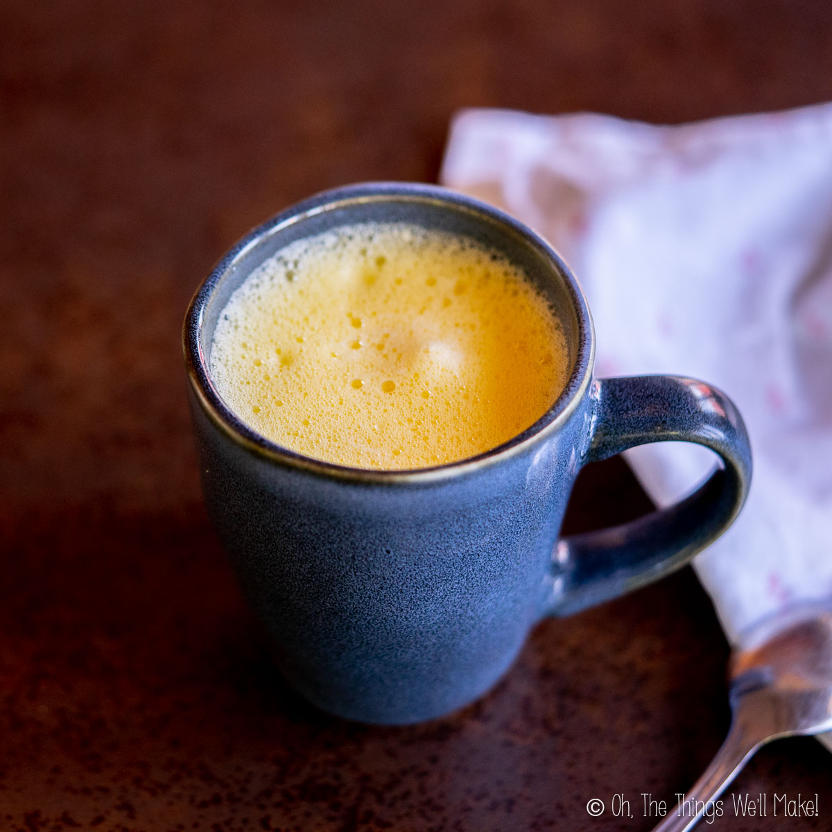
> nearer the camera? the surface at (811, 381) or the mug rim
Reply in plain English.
It's the mug rim.
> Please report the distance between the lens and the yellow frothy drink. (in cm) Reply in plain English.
It's about 32.3 cm away.
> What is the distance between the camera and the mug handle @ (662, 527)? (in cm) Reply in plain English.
That's 33.9 cm.
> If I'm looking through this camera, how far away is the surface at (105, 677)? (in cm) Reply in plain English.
Somewhere near 34.2 cm.
